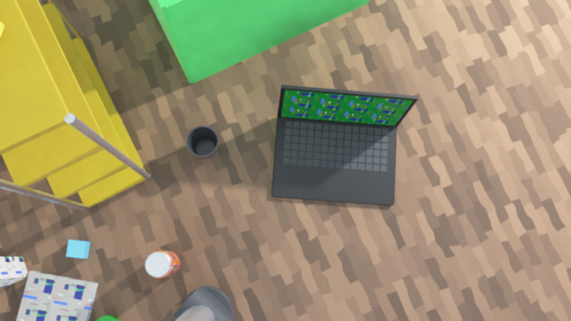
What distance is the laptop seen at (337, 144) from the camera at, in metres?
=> 1.41 m
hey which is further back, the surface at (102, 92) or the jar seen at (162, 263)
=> The surface at (102, 92)
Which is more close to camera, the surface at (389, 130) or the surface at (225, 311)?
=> The surface at (225, 311)
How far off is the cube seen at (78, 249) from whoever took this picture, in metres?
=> 1.31 m
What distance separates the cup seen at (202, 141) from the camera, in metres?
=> 1.40 m
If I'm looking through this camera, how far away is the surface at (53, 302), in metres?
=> 1.30 m
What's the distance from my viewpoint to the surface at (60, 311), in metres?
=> 1.30 m
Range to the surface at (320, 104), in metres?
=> 1.31 m
